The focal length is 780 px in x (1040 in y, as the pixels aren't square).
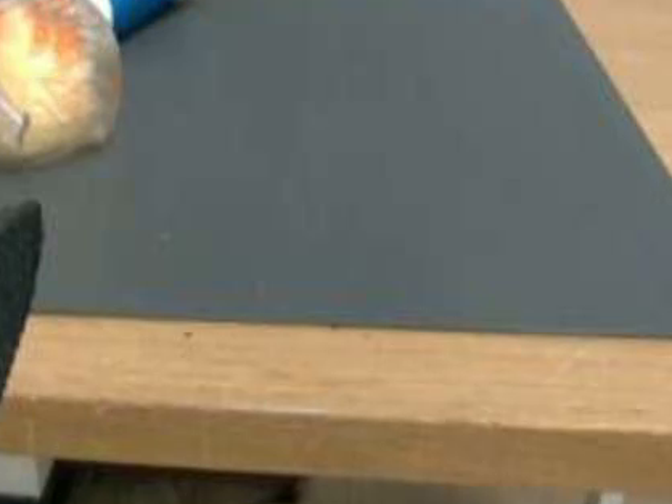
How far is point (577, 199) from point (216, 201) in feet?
0.500

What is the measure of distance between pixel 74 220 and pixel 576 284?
0.199m

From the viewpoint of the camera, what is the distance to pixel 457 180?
1.133 feet

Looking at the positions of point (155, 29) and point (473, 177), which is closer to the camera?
point (473, 177)

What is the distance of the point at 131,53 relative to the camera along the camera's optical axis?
462mm

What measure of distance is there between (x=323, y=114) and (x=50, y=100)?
0.437 feet

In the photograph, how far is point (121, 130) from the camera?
0.382 m

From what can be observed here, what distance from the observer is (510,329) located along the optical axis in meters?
0.268

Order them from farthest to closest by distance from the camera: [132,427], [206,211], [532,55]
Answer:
1. [532,55]
2. [206,211]
3. [132,427]

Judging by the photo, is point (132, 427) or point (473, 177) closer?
point (132, 427)

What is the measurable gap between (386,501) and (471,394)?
3.363 ft

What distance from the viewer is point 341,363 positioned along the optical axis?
256 mm

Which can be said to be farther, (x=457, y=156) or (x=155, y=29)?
(x=155, y=29)

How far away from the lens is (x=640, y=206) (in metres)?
0.328

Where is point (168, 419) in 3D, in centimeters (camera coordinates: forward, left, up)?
(24.1, 5.2, -3.9)

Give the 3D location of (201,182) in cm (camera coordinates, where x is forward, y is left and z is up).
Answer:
(34.4, 6.0, 2.3)

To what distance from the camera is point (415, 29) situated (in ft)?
1.612

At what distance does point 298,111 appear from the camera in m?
0.399

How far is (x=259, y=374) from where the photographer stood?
9.92 inches

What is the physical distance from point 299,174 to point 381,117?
0.216 ft

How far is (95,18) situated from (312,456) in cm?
21.5

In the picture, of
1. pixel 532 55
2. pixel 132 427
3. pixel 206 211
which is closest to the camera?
pixel 132 427

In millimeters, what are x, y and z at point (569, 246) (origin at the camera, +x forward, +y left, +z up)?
(305, -89, 2)
